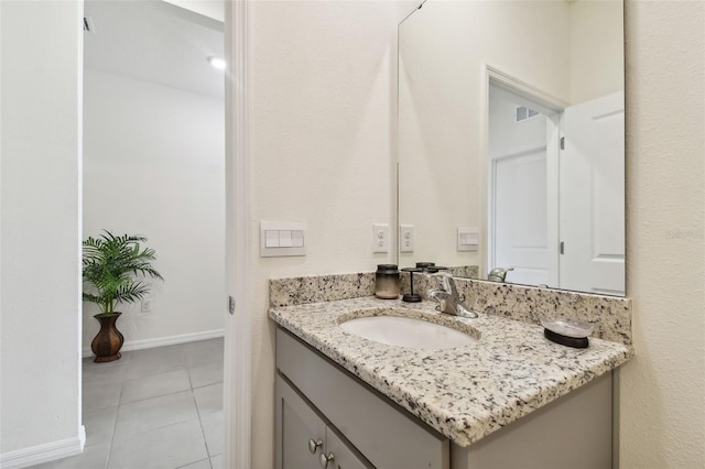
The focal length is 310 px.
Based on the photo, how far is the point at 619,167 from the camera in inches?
27.0

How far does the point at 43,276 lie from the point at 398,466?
176 cm

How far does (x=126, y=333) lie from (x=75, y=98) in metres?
2.27

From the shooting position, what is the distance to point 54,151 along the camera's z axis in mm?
1426

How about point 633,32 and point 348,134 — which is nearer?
point 633,32

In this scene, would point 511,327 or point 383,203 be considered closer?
point 511,327

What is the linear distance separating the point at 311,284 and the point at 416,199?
535 mm

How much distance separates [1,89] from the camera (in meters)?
1.34

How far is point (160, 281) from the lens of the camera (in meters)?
3.06

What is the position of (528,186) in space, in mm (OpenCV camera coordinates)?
(512, -140, 897)

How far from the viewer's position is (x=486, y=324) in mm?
804

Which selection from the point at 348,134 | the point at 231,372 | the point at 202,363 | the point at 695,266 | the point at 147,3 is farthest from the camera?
the point at 202,363

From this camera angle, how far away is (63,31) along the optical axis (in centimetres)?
143

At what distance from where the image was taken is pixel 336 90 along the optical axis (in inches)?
44.3

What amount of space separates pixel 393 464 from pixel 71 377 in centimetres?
172

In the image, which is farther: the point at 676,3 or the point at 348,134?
the point at 348,134

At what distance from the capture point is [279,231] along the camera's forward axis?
101cm

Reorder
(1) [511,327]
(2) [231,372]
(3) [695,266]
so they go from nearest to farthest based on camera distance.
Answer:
1. (3) [695,266]
2. (1) [511,327]
3. (2) [231,372]

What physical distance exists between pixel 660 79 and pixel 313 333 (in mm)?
919

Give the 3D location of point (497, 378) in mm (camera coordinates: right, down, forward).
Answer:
(232, 230, 493)

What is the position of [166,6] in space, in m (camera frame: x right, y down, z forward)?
(-0.99, -1.21, 1.63)

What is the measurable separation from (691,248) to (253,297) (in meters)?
1.05

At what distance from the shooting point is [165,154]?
308 centimetres
